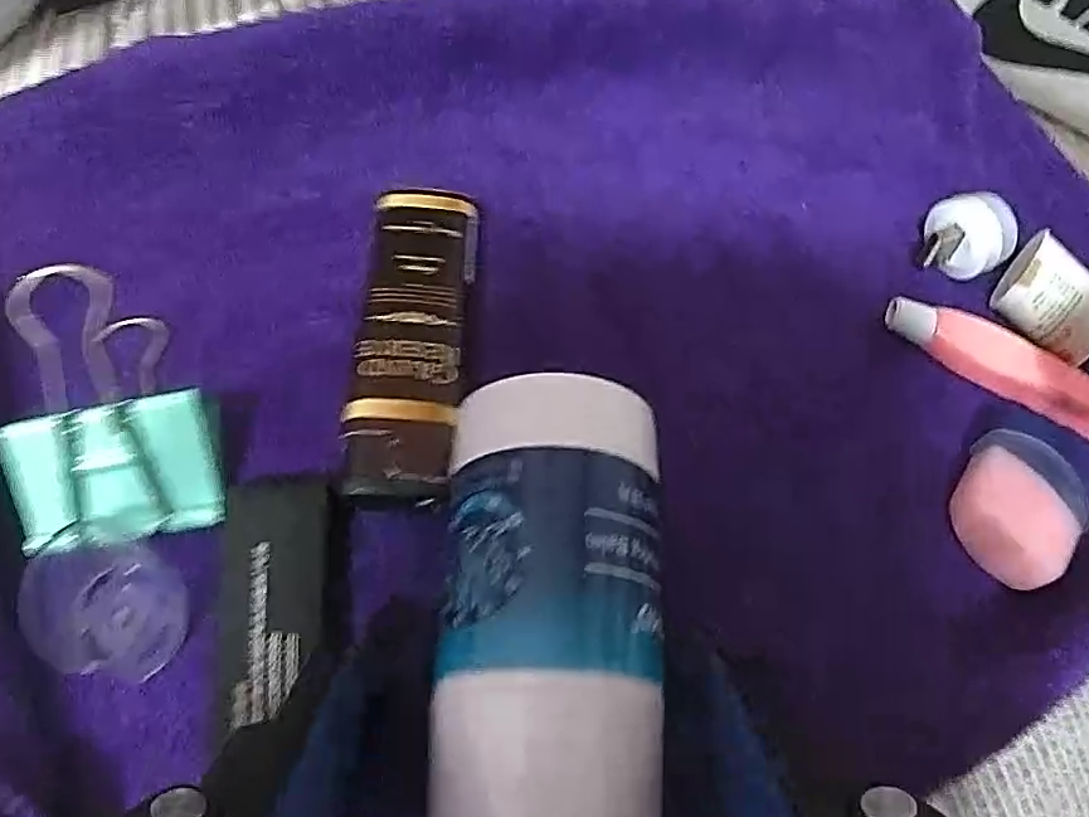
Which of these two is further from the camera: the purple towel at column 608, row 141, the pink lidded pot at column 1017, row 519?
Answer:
The purple towel.
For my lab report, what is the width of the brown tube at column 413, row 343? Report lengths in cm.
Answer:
~2.3 cm.
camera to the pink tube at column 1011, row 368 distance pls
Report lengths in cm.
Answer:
~17.5 cm.
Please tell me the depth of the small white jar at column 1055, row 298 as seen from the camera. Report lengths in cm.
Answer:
~17.3 cm.
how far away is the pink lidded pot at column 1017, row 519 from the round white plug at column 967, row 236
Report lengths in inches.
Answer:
~3.4 in.
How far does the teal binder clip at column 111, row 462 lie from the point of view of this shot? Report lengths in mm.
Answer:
~128 mm.
